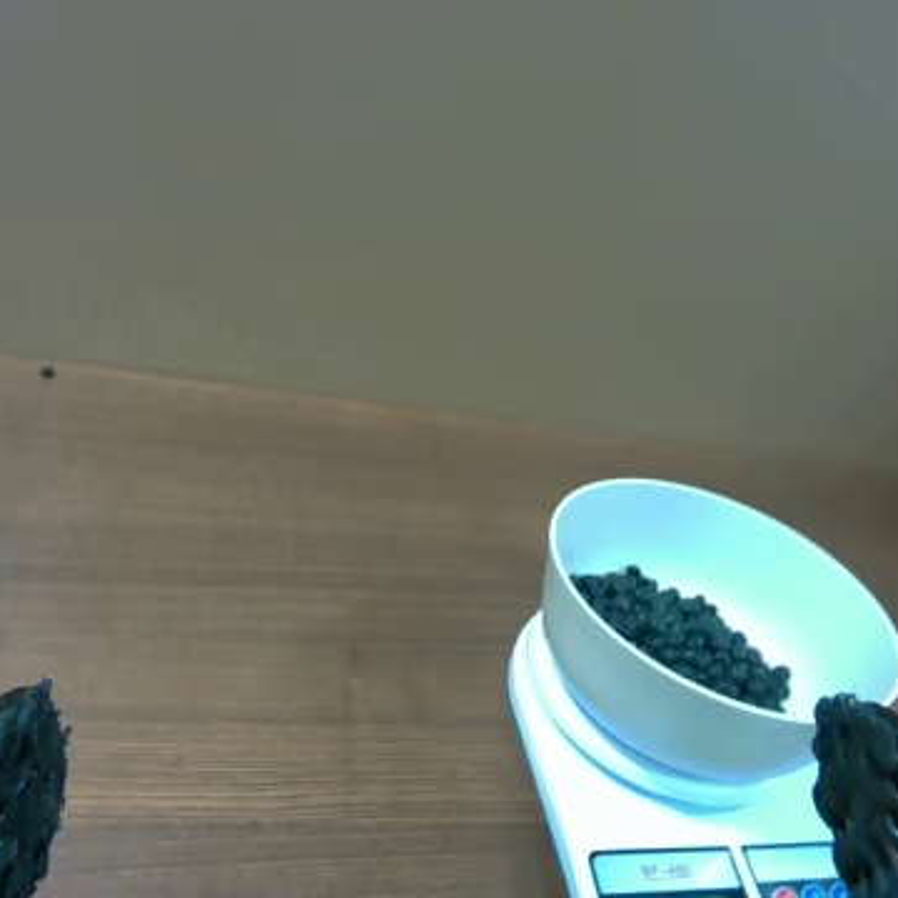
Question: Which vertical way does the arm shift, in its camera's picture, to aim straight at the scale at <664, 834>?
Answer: down

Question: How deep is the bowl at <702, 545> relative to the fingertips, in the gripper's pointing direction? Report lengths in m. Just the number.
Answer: 0.310

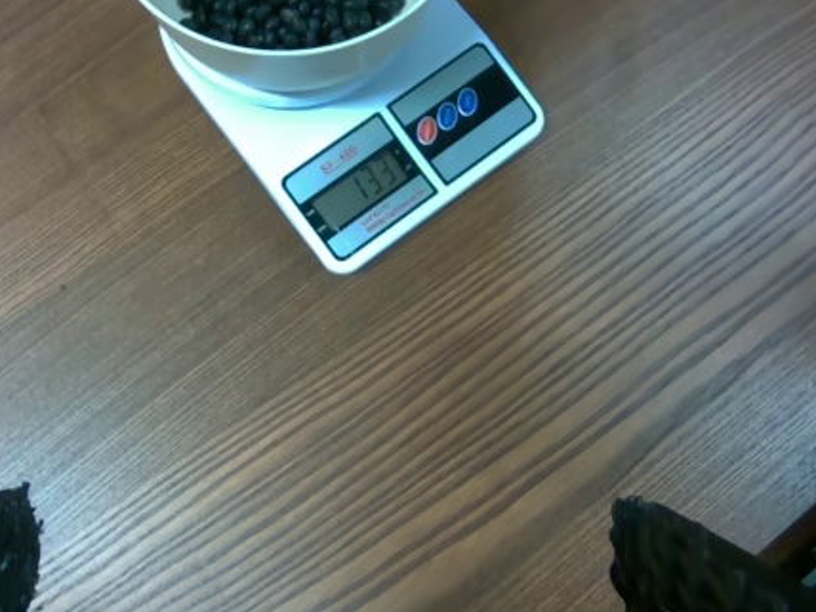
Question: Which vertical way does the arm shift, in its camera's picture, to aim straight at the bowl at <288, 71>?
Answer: up

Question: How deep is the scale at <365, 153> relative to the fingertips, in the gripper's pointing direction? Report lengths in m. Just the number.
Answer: 0.267

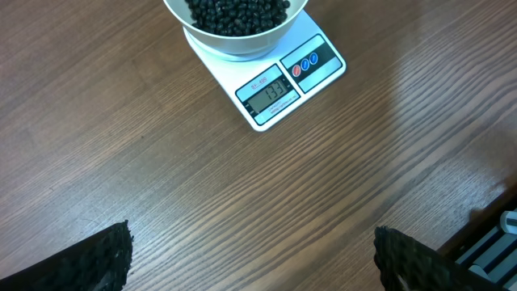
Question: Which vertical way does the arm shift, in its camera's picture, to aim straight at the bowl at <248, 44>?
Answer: up

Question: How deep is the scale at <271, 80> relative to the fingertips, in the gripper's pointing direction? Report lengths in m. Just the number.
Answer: 0.267

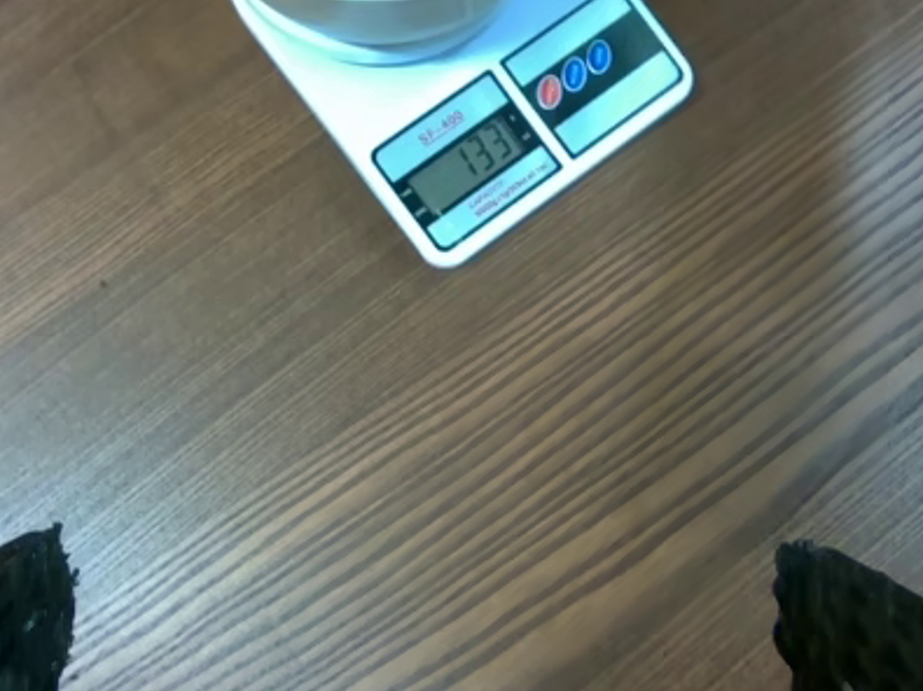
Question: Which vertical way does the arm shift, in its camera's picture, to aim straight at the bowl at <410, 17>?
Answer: up

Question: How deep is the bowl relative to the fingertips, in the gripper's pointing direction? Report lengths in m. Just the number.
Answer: 0.222

